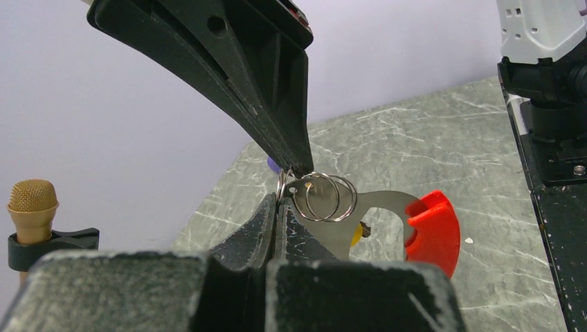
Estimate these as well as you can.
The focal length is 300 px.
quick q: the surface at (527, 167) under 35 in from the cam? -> yes
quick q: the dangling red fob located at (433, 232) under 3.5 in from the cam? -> no
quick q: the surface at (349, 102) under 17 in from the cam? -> no
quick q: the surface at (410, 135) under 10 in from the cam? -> no
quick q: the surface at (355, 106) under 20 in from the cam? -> no
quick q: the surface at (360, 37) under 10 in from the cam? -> no
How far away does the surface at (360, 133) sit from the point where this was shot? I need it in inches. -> I'd say 27.8 in.
